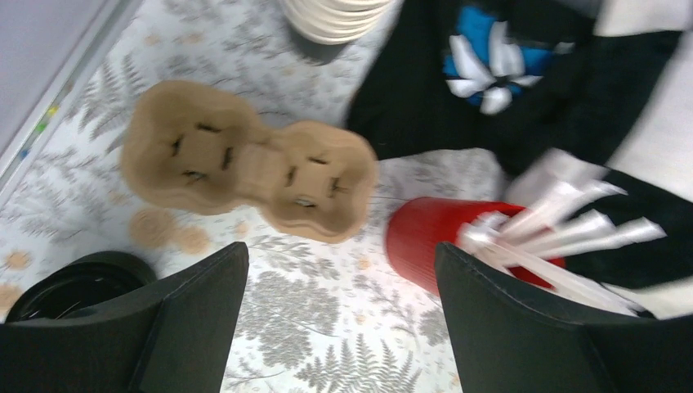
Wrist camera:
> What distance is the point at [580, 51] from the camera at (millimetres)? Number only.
396
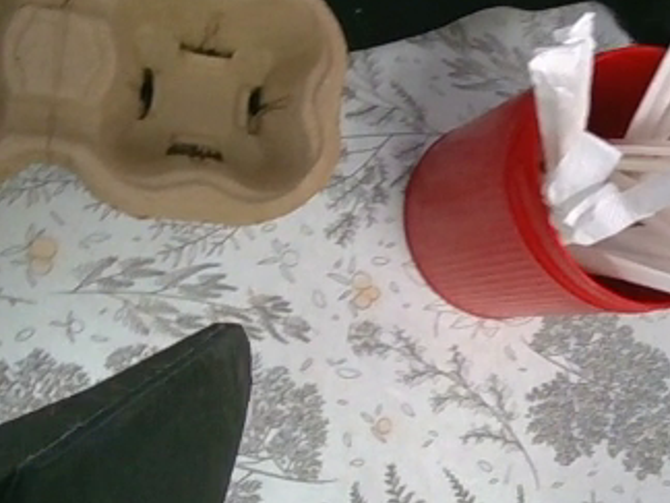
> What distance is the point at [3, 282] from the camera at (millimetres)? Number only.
417
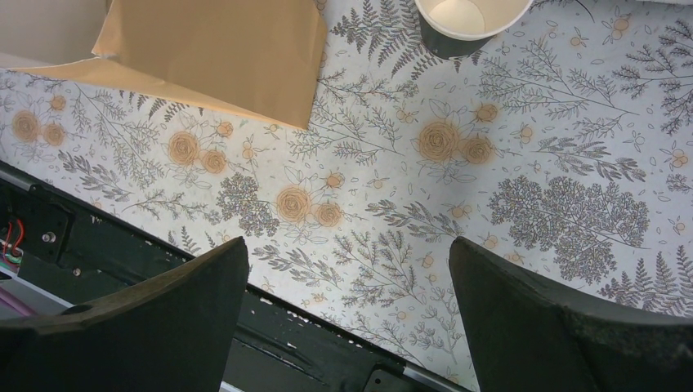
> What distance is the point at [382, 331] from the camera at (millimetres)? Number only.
401
